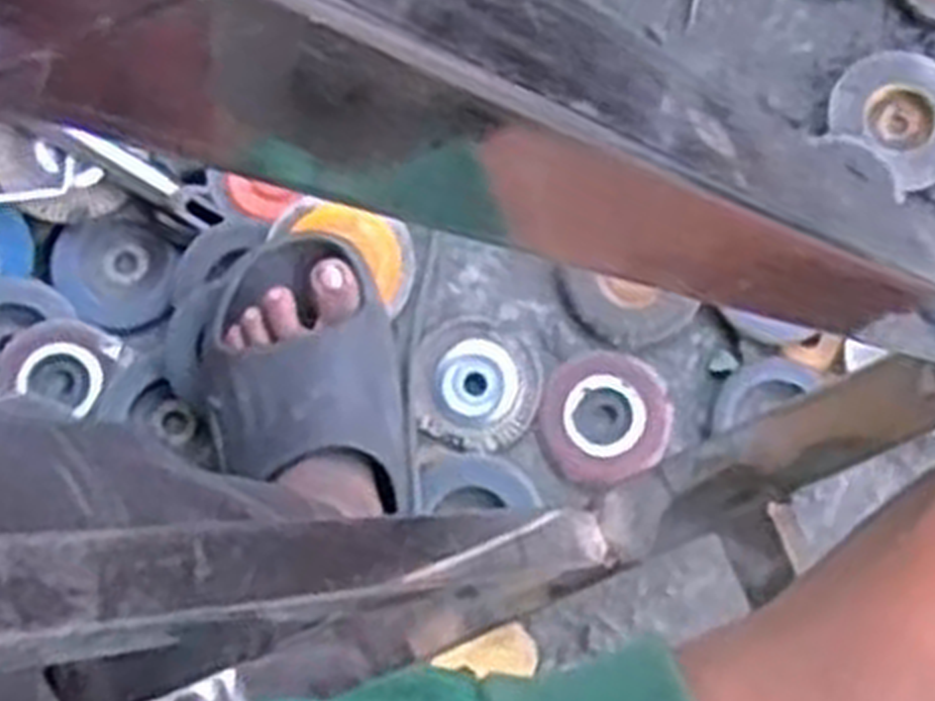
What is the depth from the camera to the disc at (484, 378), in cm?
89.8
